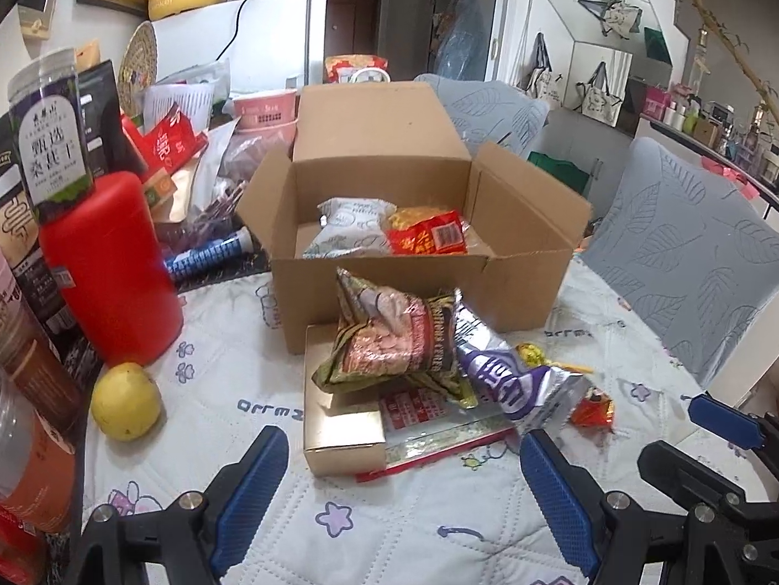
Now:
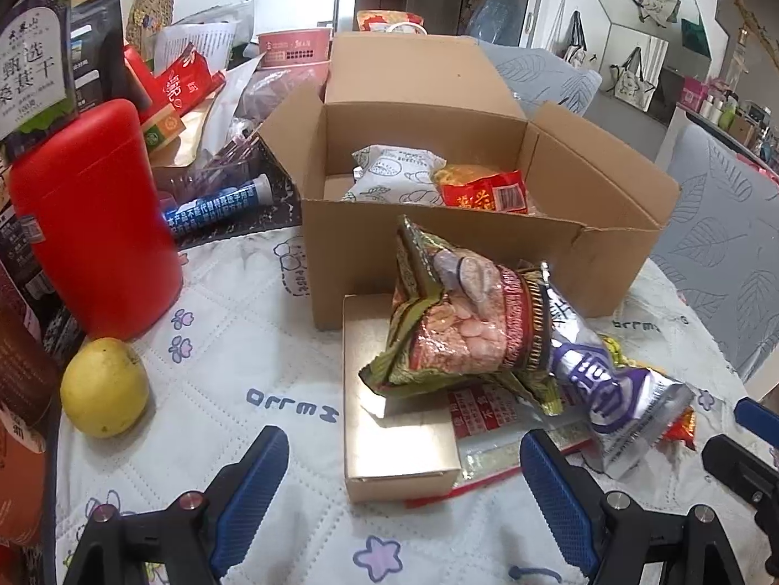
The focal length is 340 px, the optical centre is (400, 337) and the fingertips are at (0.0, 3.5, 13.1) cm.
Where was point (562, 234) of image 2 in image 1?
[470, 265]
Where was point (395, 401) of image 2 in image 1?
[338, 396]
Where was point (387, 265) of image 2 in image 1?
[336, 301]
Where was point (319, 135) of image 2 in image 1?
[287, 193]
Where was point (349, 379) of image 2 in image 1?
[309, 385]
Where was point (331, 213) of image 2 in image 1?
[291, 267]
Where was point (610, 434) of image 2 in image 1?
[520, 420]
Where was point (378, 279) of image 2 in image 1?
[332, 312]
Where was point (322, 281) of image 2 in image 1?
[290, 316]
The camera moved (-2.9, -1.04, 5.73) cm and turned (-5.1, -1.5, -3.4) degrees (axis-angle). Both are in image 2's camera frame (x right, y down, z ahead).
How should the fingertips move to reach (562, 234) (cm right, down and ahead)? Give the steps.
Match in image 1: (470, 265)
Lens distortion: too large to triangulate
Estimated depth: about 16.0 cm
Right of the camera: about 8.6 cm
Down from the camera: about -5.4 cm
From the fingertips = (right, down, depth) - fingertips = (8.6, -5.4, 16.0) - (0.0, 3.5, 13.1) = (8.6, -8.9, 2.9) cm
Between the fingers? no
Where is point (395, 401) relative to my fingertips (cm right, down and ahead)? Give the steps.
Match in image 1: (338, 396)
Lens distortion: small
Without the rotation = (338, 396) rotated by (5.1, 1.5, 3.4) degrees = (345, 362)
Disparity in x = 345 - 395 = -50 px
Pixels from centre = 345 - 400 = -55 px
Depth = (focal length * move right - pixels from centre * move ahead) / disparity = (340 * (-2.9) - (-55) * 5.73) / (-50) = (-986 - (-315.15)) / (-50) = -670.85 / (-50) = 13.4 cm
Right of the camera = (x - centre x) * depth / focal length = (395 - 400) * 13.4 / 340 = -0.2 cm
Down from the camera = (y - centre y) * depth / focal length = (401 - 337) * 13.4 / 340 = 2.5 cm
From the fingertips = (right, down, depth) - fingertips = (-0.2, 2.5, 13.4) - (0.0, 3.5, 13.1) = (-0.2, -1.0, 0.3) cm
Between the fingers? maybe
